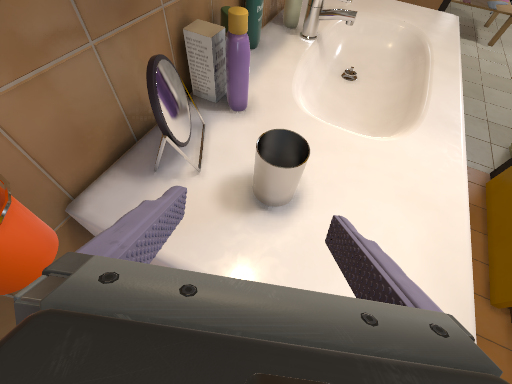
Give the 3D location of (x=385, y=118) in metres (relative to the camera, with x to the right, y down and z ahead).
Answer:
(0.369, -0.210, 0.691)

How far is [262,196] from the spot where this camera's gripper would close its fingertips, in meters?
0.20

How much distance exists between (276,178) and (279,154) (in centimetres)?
7.9

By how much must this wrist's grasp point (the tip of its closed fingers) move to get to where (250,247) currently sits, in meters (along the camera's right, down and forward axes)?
(-0.010, 0.064, 0.173)

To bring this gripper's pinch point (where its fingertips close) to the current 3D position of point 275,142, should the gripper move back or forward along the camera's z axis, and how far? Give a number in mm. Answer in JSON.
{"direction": "forward", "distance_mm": 193}

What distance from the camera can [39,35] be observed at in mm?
267

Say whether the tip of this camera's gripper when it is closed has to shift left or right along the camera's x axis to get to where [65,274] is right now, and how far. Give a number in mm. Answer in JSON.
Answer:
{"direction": "left", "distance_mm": 60}

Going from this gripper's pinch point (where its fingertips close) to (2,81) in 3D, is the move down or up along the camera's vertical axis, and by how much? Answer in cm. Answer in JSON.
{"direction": "up", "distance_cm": 13.4}

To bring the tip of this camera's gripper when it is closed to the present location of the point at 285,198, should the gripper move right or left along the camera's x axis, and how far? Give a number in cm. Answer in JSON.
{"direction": "right", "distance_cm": 4.5}

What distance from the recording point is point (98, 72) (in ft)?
1.13

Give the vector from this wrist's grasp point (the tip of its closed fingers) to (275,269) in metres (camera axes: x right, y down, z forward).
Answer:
(0.026, 0.091, 0.157)

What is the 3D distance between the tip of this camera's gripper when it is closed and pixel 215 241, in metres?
0.19

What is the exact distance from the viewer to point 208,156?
45.0cm

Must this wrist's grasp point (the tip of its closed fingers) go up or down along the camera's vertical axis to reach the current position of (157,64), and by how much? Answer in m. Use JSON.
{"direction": "up", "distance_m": 0.192}

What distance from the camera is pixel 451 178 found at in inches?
18.23

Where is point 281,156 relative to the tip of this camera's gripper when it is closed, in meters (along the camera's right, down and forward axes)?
(0.041, -0.077, 0.219)

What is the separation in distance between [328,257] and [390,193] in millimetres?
179

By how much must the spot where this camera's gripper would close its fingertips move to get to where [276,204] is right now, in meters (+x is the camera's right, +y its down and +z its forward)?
(0.031, 0.002, 0.209)

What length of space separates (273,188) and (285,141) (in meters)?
0.08

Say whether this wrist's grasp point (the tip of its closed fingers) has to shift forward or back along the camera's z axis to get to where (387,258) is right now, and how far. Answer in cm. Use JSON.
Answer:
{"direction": "back", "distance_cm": 5.5}
